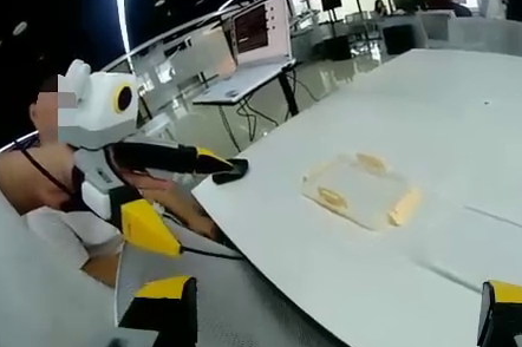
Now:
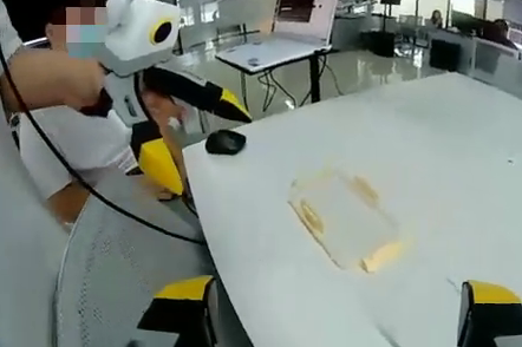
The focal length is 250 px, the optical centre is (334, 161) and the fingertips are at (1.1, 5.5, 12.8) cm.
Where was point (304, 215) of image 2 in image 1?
[323, 199]
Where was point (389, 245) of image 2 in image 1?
[405, 197]
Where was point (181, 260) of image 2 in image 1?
[227, 274]
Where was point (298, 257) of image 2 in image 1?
[329, 235]
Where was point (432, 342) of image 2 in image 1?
[470, 257]
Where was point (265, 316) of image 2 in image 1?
[318, 294]
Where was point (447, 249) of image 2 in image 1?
[456, 185]
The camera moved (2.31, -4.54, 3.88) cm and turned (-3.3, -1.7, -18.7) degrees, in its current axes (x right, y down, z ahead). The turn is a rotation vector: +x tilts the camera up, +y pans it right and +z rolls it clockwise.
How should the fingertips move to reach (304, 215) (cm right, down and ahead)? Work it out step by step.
In image 1: (323, 199)
Lens distortion: small
With the camera's turn undone = (323, 199) rotated by (3.3, 1.7, 18.7) degrees = (321, 180)
Disparity in y = 180 - 215 = -35 px
Pixels from centre = 180 - 161 = 19 px
Depth = (focal length * move down - pixels from centre * move ahead) / disparity = (250 * (-4.54) - 19 * 3.88) / (-35) = (-1135 - 73.72) / (-35) = -1208.72 / (-35) = 34.5 cm
Right of the camera: about -4.3 cm
Down from the camera: about 7.7 cm
From the fingertips = (right, down, depth) - fingertips = (-4.3, 7.7, 34.5) - (1.1, 5.5, 12.8) = (-5.4, 2.2, 21.7) cm
Between the fingers? no
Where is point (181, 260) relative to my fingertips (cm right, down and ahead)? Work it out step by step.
In image 1: (227, 274)
Lens distortion: too large to triangulate
Depth by eye: about 25.3 cm
Right of the camera: about -19.2 cm
Down from the camera: about 12.4 cm
From the fingertips = (right, down, depth) - fingertips = (-19.2, 12.4, 25.3) - (1.1, 5.5, 12.8) = (-20.3, 6.9, 12.5) cm
Between the fingers? no
